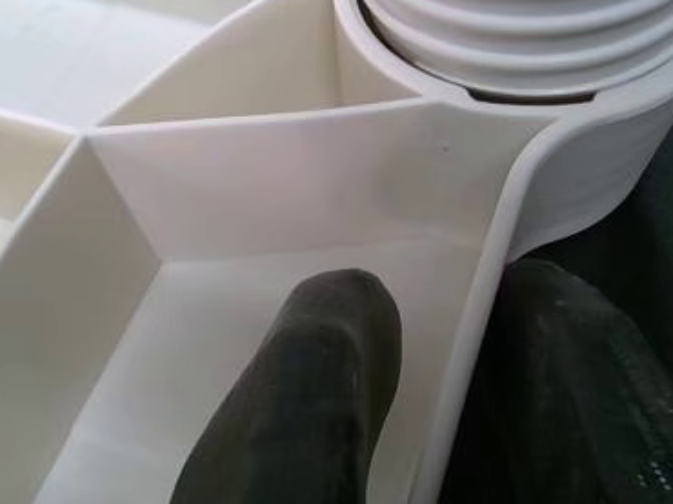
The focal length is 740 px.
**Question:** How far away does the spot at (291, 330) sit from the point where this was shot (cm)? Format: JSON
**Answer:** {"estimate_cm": 7.5}

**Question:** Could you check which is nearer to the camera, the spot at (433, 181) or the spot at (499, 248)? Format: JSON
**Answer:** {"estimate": "spot at (499, 248)"}

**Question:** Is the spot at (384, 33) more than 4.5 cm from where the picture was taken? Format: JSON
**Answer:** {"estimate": true}

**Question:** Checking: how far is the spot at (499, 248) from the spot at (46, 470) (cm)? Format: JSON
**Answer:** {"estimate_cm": 8.8}

